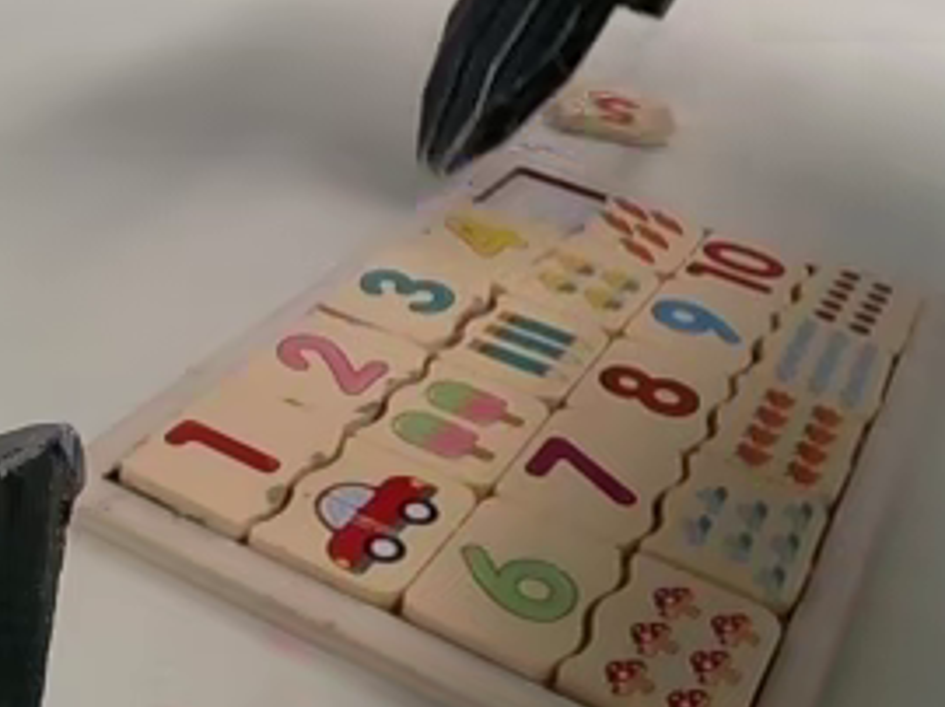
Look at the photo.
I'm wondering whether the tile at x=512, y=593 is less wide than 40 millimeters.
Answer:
yes
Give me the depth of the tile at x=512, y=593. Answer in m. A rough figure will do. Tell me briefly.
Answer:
The tile at x=512, y=593 sits 0.23 meters from the camera.
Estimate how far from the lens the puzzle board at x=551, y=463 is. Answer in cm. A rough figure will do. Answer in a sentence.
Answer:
The puzzle board at x=551, y=463 has a depth from the camera of 26 centimeters.
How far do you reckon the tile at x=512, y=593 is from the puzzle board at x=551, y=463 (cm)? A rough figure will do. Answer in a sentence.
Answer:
The direct distance between the tile at x=512, y=593 and the puzzle board at x=551, y=463 works out to 4 centimeters.
